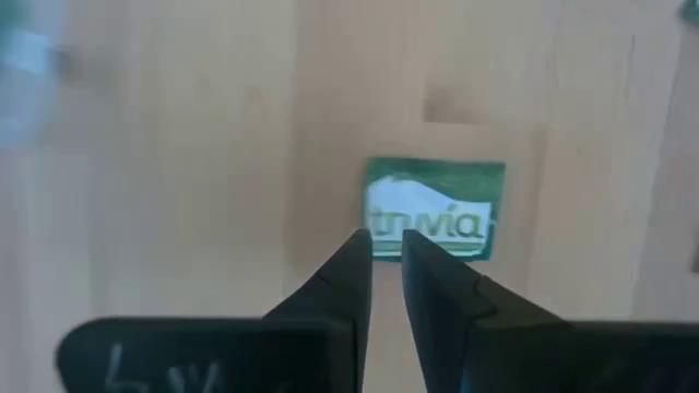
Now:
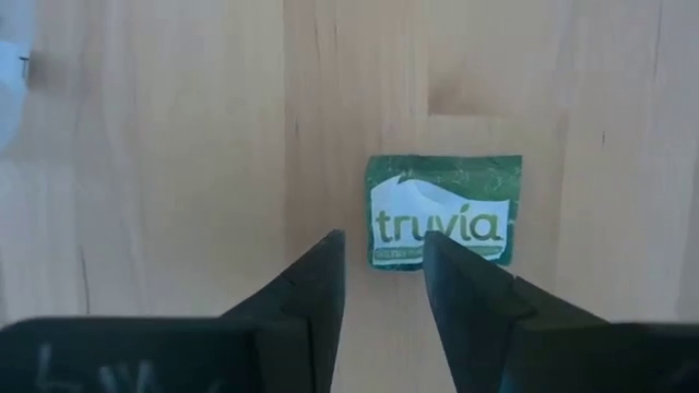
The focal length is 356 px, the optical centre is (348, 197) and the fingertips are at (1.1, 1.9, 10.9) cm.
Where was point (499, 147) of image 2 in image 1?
[485, 154]
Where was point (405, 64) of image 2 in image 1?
[405, 74]
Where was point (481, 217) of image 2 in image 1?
[465, 217]
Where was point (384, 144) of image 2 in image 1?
[383, 146]
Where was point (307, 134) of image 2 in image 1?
[311, 135]
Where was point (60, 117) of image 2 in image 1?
[87, 108]
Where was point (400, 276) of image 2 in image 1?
[391, 266]
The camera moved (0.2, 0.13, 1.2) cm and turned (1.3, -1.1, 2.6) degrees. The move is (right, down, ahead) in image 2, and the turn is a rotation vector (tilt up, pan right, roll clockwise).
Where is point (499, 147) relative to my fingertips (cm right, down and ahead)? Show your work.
Match in image 1: (485, 154)
Lens distortion: small
Without the rotation = (485, 154) rotated by (-1.3, 1.1, -2.6) degrees = (491, 156)
Disparity in y = 156 - 147 = 9 px, too small to triangulate
Depth by eye ≈ 11.5 cm
Right of the camera = (x - centre x) · depth / focal length = (499 - 348) · 11.5 / 356 = 4.9 cm
Down from the camera = (y - centre y) · depth / focal length = (147 - 197) · 11.5 / 356 = -1.6 cm
From the fingertips = (right, down, depth) - fingertips = (4.9, -1.6, 11.5) - (1.1, 1.9, 10.9) = (3.8, -3.5, 0.6) cm
Would the fingertips close on that exact spot? no
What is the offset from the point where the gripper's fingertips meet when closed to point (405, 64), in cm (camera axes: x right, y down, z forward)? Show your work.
Match in image 1: (405, 74)
Lens distortion: small
Without the rotation = (405, 74) rotated by (-1.3, 1.1, -2.6) degrees = (406, 80)
Disparity in y = 80 - 64 = 16 px
Pixels from centre = 80 - 197 = -117 px
Depth = (focal length · move down - pixels from centre · move ahead) / disparity = (356 · 0.13 - (-117) · 1.2) / 16 = (46.28 - (-140.4)) / 16 = 186.68 / 16 = 11.7 cm
Right of the camera = (x - centre x) · depth / focal length = (405 - 348) · 11.7 / 356 = 1.9 cm
Down from the camera = (y - centre y) · depth / focal length = (64 - 197) · 11.7 / 356 = -4.4 cm
From the fingertips = (right, down, depth) - fingertips = (1.9, -4.4, 11.7) - (1.1, 1.9, 10.9) = (0.8, -6.3, 0.8) cm
Would the fingertips close on that exact spot? no
